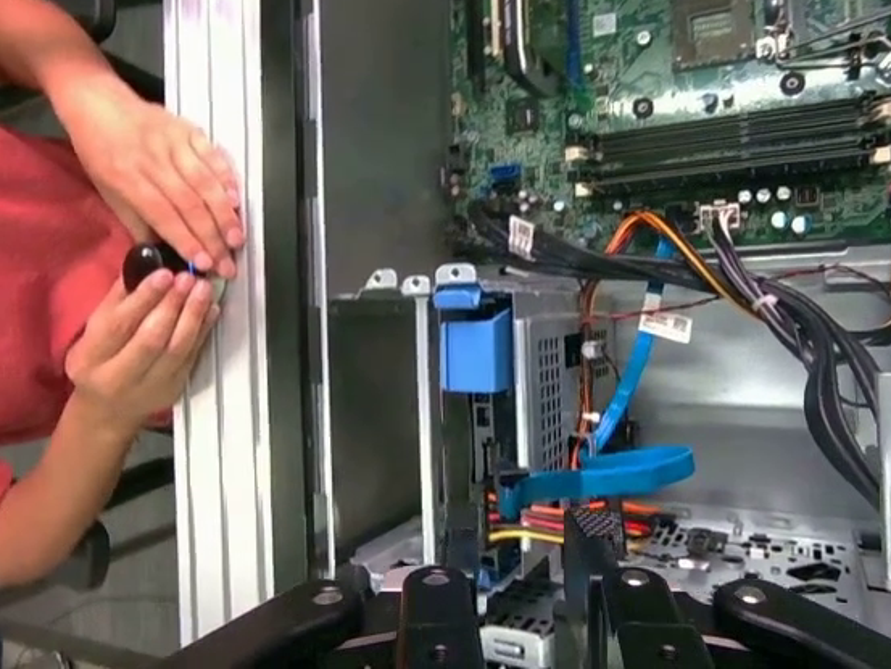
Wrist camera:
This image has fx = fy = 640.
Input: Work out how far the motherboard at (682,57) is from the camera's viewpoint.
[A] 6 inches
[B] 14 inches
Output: [B]
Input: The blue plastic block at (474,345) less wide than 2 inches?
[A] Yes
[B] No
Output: [A]
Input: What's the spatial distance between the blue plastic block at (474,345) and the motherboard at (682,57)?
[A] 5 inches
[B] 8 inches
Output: [B]
